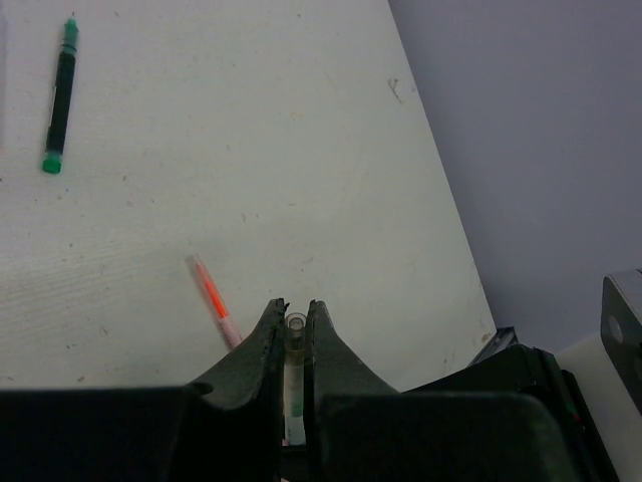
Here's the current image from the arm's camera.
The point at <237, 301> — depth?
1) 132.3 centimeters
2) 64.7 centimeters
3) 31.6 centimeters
3)
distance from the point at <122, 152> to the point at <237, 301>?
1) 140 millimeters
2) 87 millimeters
1)
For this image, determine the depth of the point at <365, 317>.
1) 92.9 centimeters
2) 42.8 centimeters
2)
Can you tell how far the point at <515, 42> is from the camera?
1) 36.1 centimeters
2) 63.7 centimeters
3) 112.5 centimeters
2)
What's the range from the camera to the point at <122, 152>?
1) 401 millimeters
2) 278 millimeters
2)
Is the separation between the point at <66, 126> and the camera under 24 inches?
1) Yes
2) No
1)
